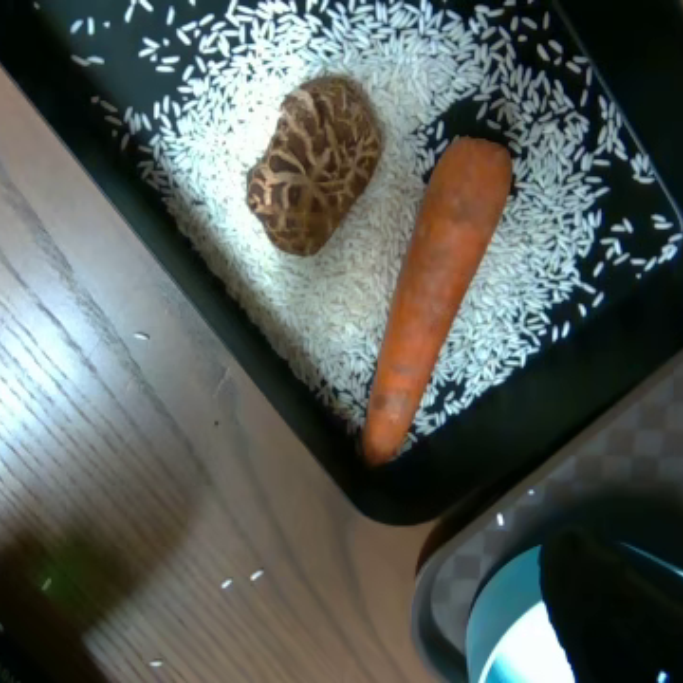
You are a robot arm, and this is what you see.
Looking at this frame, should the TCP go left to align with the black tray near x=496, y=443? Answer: no
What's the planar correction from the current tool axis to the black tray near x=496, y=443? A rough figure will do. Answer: 99 millimeters right, 73 millimeters down
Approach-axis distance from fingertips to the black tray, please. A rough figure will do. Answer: approximately 135 millimeters
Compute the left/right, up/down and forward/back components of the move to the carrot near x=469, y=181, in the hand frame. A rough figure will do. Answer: 76 millimeters right, 28 millimeters up, 148 millimeters forward
